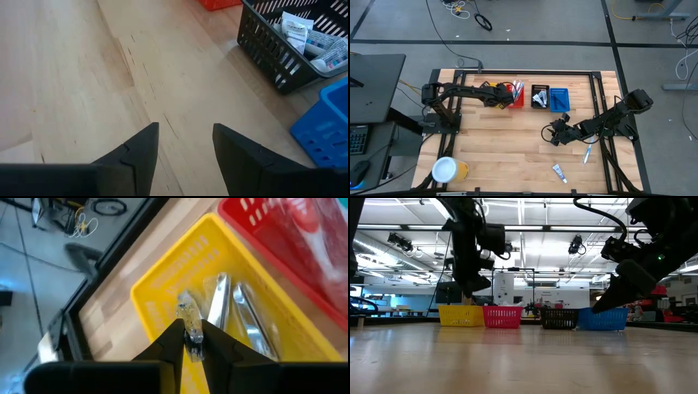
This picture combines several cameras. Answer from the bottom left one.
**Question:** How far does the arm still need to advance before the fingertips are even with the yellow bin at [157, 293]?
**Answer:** 0.097 meters

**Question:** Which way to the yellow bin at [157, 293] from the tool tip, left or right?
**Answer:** left

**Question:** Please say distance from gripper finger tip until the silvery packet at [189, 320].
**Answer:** 0.011 meters

